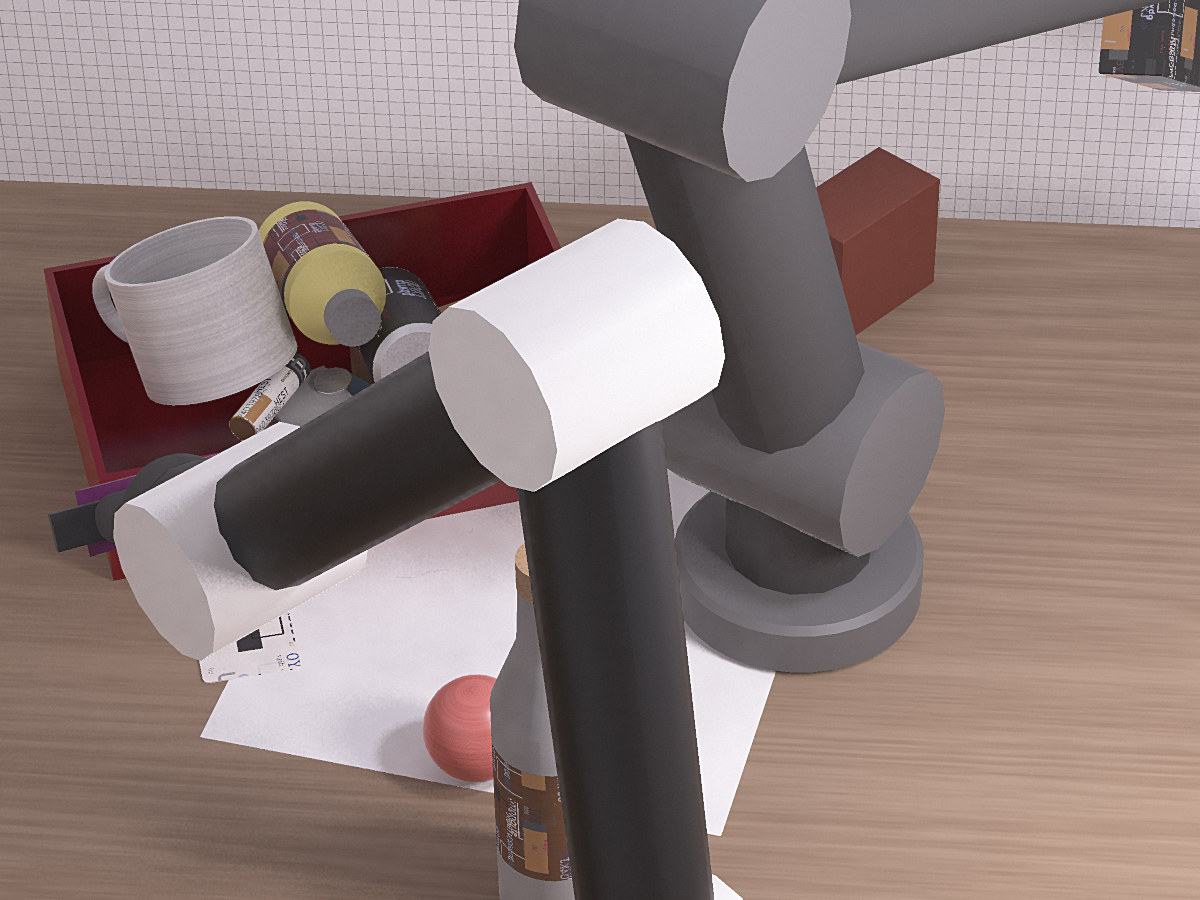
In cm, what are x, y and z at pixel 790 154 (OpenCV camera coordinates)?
(8.8, -13.6, 159.0)

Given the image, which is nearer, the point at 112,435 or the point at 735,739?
the point at 735,739

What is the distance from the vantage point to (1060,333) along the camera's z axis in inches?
83.09

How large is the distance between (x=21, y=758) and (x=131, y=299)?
0.27 meters

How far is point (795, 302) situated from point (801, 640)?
0.790ft

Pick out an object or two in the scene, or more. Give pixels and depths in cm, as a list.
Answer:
- ball [461, 728]: 179.2 cm
- coin [332, 381]: 200.1 cm

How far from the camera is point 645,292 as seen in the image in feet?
4.29

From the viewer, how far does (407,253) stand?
2.11m

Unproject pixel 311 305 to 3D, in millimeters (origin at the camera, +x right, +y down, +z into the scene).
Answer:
(-164, -82, 1964)

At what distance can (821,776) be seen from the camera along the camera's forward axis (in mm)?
1829

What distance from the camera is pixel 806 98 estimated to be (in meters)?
1.58

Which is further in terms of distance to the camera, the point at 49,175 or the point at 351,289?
the point at 49,175

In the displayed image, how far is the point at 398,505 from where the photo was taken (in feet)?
4.63

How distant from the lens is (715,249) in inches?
65.26

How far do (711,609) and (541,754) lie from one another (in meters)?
0.24

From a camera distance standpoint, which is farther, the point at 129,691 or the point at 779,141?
the point at 129,691

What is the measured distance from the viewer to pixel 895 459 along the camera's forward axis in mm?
1833

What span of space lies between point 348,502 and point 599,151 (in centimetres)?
103.6
